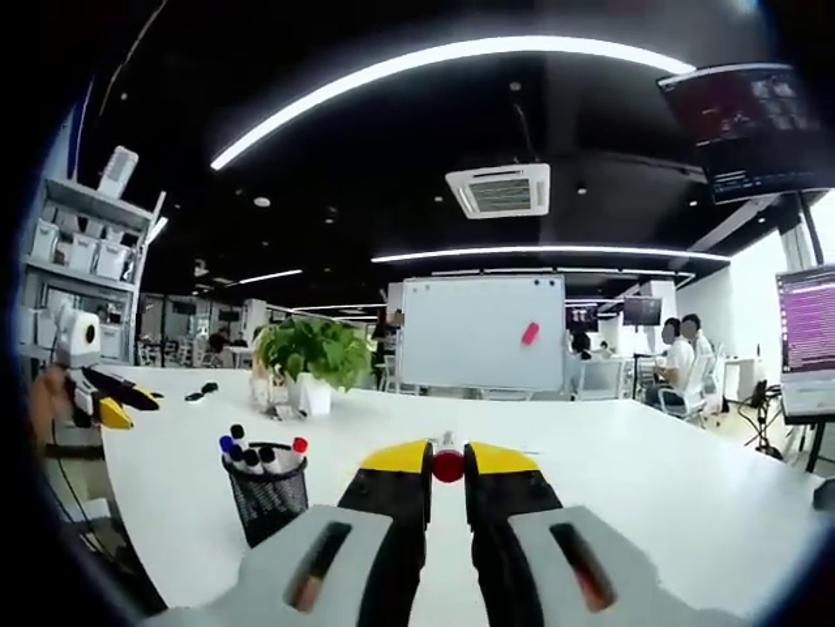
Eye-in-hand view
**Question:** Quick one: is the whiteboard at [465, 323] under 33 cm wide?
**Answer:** nope

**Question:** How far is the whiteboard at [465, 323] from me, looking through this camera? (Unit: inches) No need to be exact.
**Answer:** 58

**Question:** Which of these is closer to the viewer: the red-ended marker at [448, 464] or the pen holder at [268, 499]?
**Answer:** red-ended marker

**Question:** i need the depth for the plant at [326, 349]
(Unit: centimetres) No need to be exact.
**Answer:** 70

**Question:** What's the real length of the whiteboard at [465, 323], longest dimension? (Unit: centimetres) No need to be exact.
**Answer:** 88

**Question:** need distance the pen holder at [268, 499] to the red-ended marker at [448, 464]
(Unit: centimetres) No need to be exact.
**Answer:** 19

